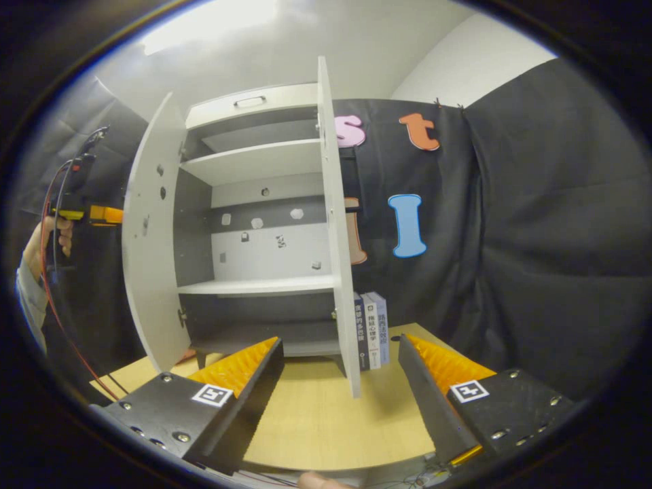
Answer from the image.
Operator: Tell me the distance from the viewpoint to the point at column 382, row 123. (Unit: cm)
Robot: approx. 89.2 centimetres
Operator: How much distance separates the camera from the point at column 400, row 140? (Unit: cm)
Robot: approx. 87.8 centimetres
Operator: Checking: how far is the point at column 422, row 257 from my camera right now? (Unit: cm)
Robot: approx. 88.1 centimetres
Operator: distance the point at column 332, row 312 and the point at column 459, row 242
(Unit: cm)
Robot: approx. 65.2 centimetres
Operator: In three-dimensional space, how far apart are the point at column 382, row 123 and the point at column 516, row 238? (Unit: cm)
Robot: approx. 85.7 centimetres
